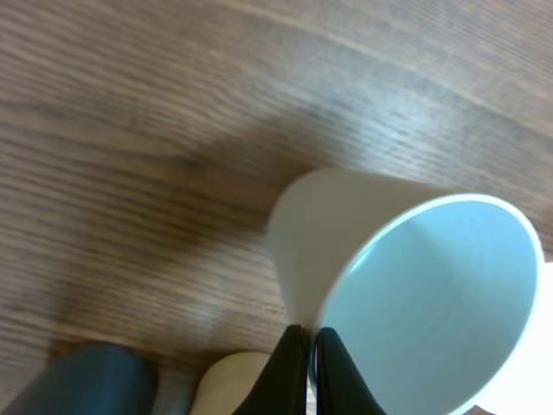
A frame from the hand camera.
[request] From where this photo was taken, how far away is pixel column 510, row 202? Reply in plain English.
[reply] Approximately 22.6 centimetres.
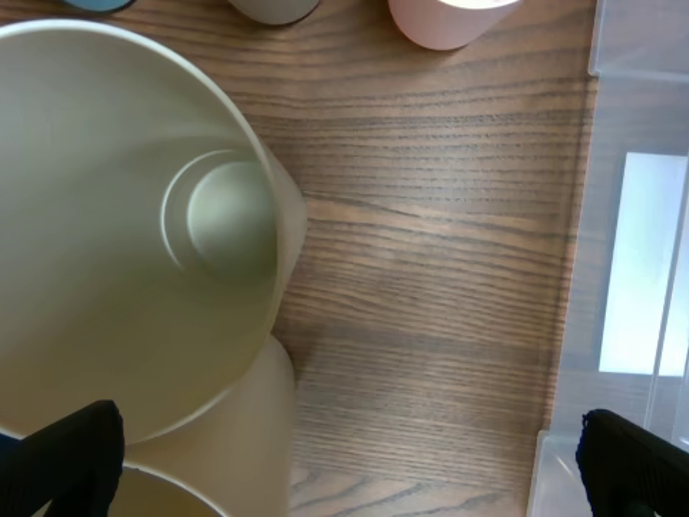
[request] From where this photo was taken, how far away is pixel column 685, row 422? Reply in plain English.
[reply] Approximately 26.7 centimetres.
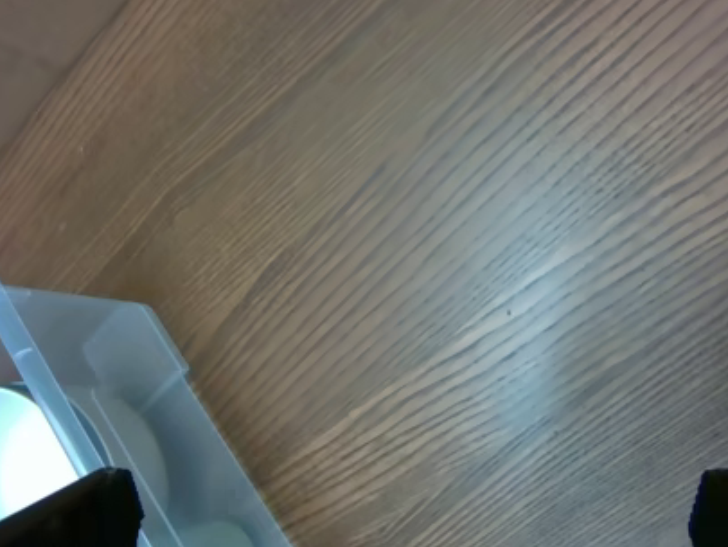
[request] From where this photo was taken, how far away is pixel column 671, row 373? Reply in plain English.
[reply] Approximately 31.7 centimetres.
